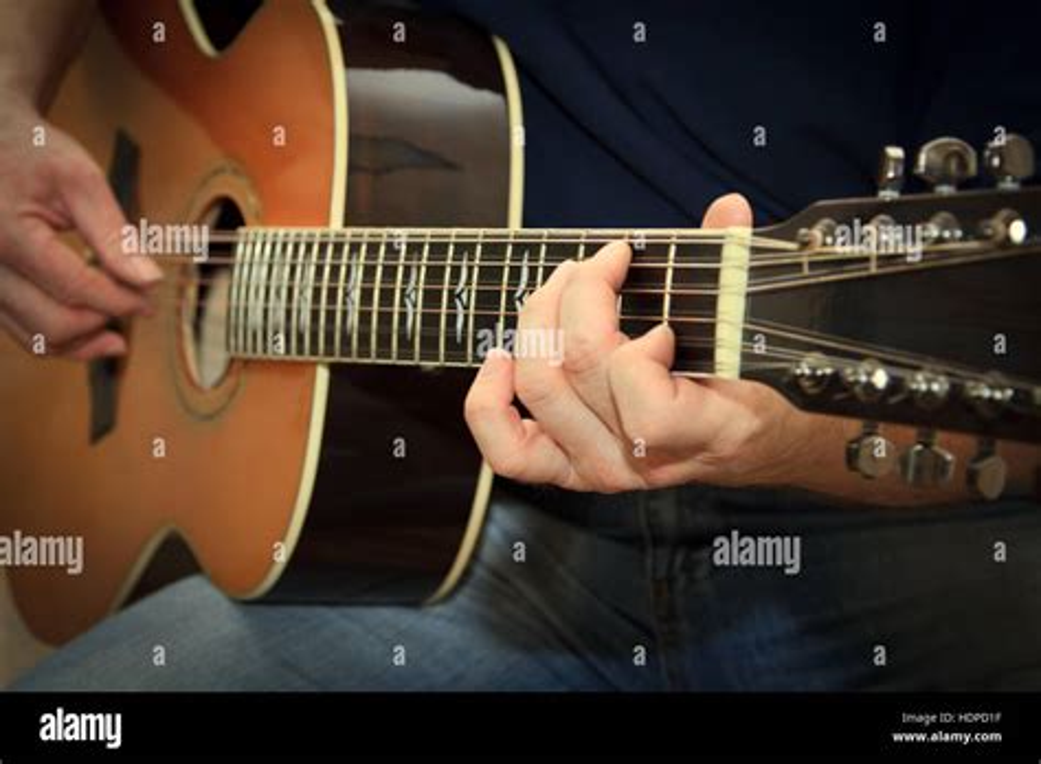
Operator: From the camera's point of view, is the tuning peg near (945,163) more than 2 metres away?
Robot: No.
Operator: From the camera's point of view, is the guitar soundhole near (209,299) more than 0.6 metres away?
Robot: Yes.
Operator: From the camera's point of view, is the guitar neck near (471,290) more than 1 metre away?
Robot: No.
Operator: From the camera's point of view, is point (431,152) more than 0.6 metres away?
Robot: Yes.
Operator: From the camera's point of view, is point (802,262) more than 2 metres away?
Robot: No.
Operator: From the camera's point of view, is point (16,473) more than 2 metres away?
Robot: No.
